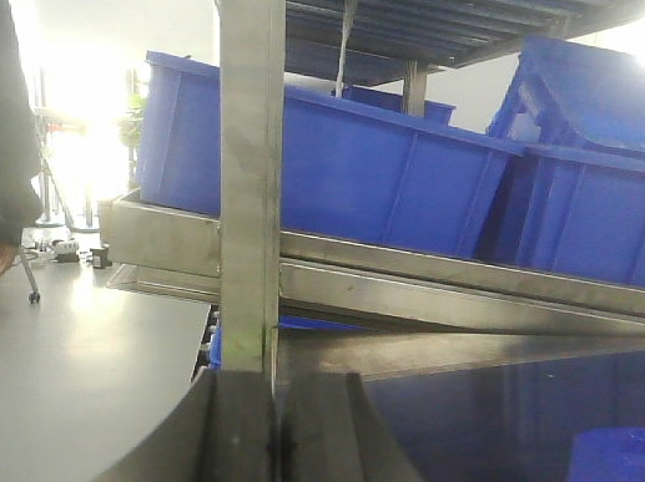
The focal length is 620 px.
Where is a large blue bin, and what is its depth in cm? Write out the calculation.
Pixel: (584, 213)
Edges: (577, 274), (597, 154)
Apparent size = sqrt((597 - 577)^2 + (274 - 154)^2) = 122 px
True size ≈ 14.5 cm
Distance from the camera = focal length * true size / apparent size = 620 * 14.5 / 122 = 73.7 cm
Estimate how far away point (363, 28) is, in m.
1.556
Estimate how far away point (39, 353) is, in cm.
231.0
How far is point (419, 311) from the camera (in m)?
0.680
